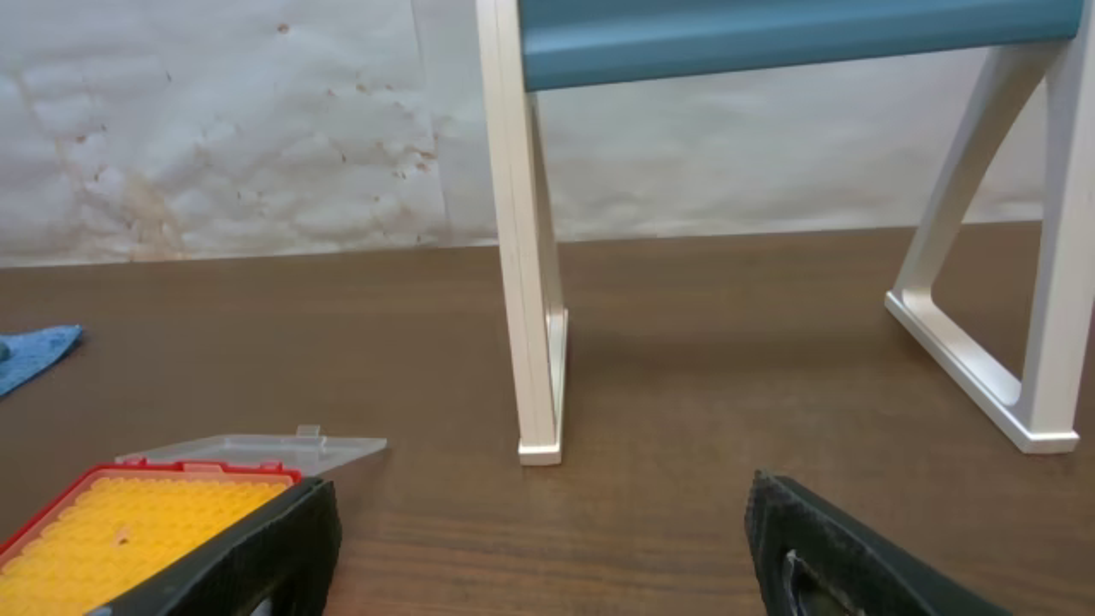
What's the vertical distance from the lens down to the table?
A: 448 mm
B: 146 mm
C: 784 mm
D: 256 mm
D
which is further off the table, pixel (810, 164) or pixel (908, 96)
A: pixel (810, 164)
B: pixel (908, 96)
B
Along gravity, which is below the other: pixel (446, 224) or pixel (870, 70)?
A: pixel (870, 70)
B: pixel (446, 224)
B
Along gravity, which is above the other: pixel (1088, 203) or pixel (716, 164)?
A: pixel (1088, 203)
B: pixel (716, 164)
A
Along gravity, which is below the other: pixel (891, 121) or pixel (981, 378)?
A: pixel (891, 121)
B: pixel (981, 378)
B
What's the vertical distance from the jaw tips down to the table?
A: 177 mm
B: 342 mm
A
